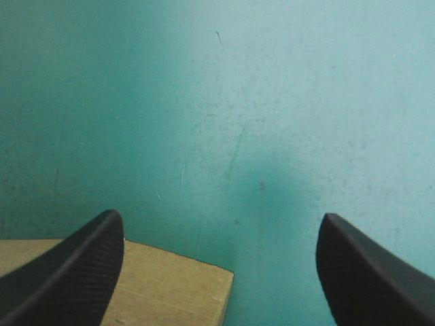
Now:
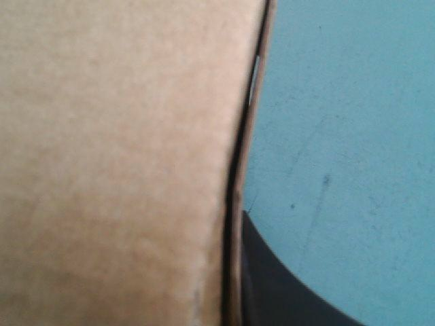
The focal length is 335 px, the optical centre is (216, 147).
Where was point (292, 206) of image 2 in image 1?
[237, 221]
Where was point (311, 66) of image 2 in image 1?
[219, 76]
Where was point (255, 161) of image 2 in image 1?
[192, 188]
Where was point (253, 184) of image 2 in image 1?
[196, 210]
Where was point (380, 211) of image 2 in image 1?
[321, 201]
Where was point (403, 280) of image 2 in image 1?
hidden
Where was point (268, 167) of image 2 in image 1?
[206, 190]
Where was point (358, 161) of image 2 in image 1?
[288, 159]
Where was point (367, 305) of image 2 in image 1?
hidden
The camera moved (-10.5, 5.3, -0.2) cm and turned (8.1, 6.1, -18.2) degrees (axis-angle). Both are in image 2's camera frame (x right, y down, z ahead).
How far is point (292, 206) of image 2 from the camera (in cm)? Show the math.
Match in image 1: (237, 221)
Lens distortion: small
With the camera's turn undone = (237, 221) rotated by (-8.1, -6.1, 18.2) degrees = (169, 269)
Shift in x = 169 - 292 = -123 px
Pixels from centre = 169 - 216 = -47 px
Depth = (focal length · move right - pixels from centre · move ahead) / shift = (335 · (-10.5) - (-47) · (-0.2)) / (-123) = (-3517.5 - 9.4) / (-123) = -3526.9 / (-123) = 28.7 cm
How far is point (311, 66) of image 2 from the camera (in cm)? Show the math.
Match in image 1: (219, 76)
Lens distortion: small
With the camera's turn undone = (219, 76) rotated by (-8.1, -6.1, 18.2) degrees = (198, 122)
Shift in x = 198 - 311 = -113 px
Pixels from centre = 198 - 216 = -18 px
Depth = (focal length · move right - pixels from centre · move ahead) / shift = (335 · (-10.5) - (-18) · (-0.2)) / (-113) = (-3517.5 - 3.6) / (-113) = -3521.1 / (-113) = 31.2 cm
